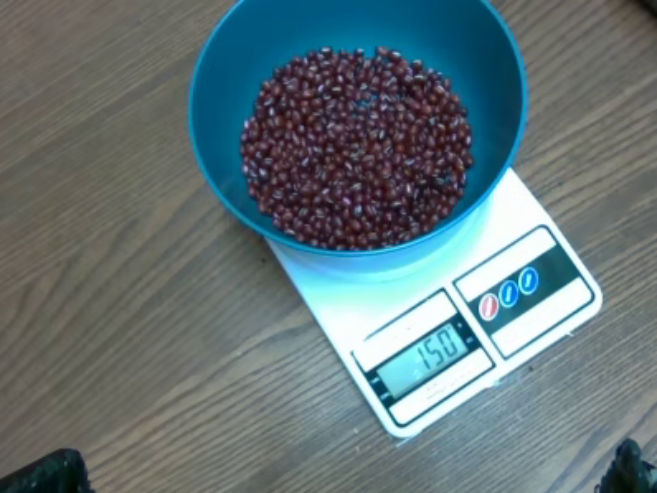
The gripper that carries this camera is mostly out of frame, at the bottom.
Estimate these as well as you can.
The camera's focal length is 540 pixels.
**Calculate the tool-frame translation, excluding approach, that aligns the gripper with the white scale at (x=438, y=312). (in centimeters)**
5.0 cm right and 7.9 cm down

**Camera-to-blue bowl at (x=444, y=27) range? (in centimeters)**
29.8 cm

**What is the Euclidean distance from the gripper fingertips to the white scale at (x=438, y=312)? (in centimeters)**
23.1 cm

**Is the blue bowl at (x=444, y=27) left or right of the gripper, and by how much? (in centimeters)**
5.1 cm right

